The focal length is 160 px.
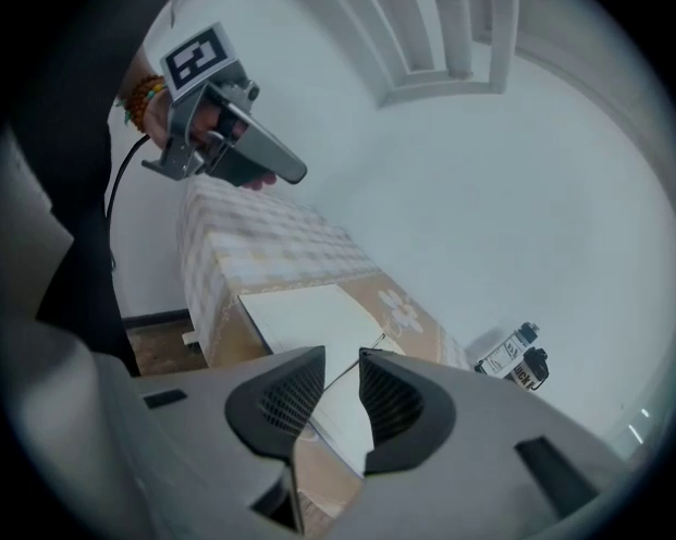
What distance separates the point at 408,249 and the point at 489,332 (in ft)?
1.542

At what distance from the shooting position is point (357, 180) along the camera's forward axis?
74.6cm

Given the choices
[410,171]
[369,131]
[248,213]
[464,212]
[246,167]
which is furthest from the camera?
[369,131]

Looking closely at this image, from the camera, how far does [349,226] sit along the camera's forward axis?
77.3cm

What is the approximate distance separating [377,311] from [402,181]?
1.919 feet

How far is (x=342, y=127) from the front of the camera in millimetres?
664

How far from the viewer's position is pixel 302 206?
0.769 m

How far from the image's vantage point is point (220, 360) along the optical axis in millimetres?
223

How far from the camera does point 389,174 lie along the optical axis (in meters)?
0.665

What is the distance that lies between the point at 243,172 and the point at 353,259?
45.2 centimetres

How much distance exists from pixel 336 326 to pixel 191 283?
1.095ft

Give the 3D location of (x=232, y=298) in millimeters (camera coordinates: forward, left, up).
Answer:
(186, 133, -37)

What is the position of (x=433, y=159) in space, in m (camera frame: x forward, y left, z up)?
(0.556, -0.406, 0.470)

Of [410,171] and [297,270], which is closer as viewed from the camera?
[297,270]

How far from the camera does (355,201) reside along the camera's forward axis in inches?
29.76

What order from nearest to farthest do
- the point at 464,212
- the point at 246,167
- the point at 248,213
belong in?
the point at 246,167 < the point at 248,213 < the point at 464,212

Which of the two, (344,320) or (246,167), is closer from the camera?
(246,167)

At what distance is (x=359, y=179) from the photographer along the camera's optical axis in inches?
29.10

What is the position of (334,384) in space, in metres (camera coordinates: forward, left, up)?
(0.168, 0.004, -0.133)

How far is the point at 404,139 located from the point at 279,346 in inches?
35.80

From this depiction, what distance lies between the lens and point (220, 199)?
1.135 feet

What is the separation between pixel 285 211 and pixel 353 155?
1.684 feet

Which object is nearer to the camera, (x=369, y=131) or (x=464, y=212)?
(x=464, y=212)
